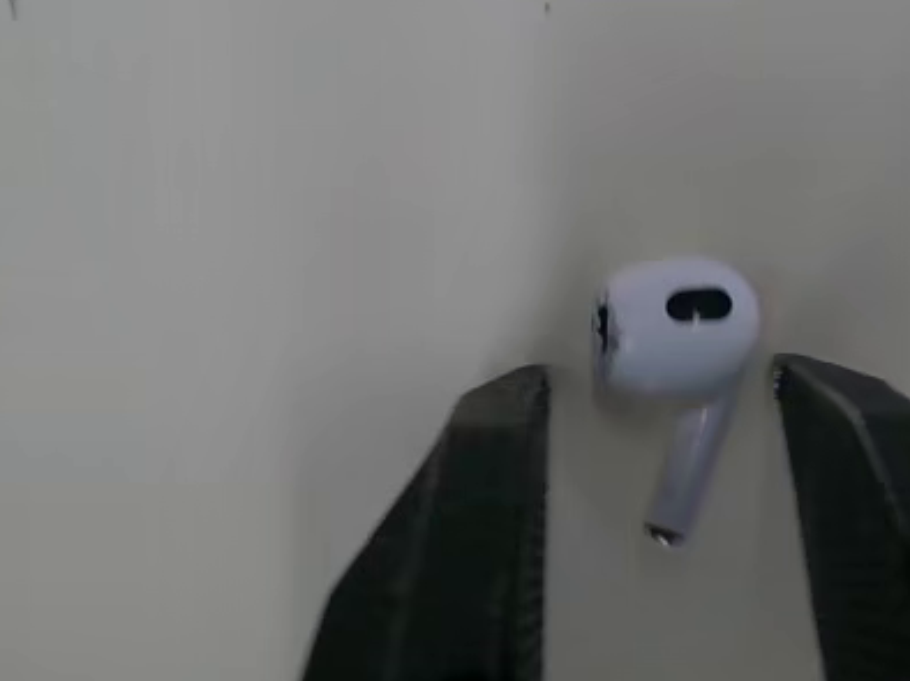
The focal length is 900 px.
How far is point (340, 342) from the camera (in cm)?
9.9
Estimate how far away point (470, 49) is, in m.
0.09
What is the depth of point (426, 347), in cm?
9.9
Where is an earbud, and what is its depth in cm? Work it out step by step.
Position in the image: (673, 319)
Opposite edges: (596, 372), (730, 416)
Apparent size = √((730 - 596)² + (416 - 372)²) = 141 px
Actual size ≈ 1.6 cm
Distance from the camera = focal length · actual size / apparent size = 900 · 1.6 / 141 = 10.2 cm
